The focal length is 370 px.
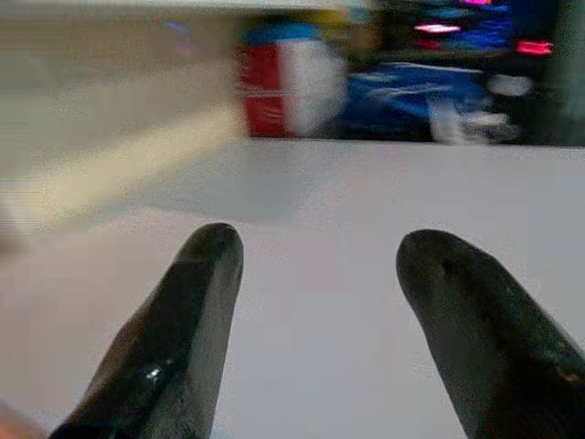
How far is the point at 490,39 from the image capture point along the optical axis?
98.9 centimetres

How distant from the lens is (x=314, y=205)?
49.1 cm

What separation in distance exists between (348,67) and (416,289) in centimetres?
102.0

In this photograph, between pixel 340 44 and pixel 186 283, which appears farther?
pixel 340 44

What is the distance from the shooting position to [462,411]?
0.074m

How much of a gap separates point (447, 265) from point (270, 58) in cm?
84.1

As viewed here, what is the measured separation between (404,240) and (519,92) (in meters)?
0.958

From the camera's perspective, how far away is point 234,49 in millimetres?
851

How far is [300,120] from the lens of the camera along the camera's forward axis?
2.861 ft

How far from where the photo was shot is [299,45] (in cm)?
81.5

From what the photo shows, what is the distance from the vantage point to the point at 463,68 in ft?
2.881

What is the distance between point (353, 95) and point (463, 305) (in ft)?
2.769

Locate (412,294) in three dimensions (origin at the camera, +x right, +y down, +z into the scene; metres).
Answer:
(0.031, 0.020, 0.096)

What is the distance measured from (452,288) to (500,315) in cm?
1.2

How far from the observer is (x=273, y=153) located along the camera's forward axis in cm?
75.2

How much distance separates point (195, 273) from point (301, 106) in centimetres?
83.9

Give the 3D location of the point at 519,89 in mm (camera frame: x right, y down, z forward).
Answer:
(532, -296, 859)

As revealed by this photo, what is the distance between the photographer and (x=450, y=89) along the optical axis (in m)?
0.784

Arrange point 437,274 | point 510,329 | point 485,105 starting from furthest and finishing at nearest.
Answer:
1. point 485,105
2. point 437,274
3. point 510,329

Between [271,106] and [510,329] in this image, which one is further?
[271,106]

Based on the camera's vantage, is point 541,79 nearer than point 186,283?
No

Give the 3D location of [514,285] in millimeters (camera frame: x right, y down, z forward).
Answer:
(42, 13, 69)

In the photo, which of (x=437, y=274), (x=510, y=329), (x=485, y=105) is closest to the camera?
(x=510, y=329)
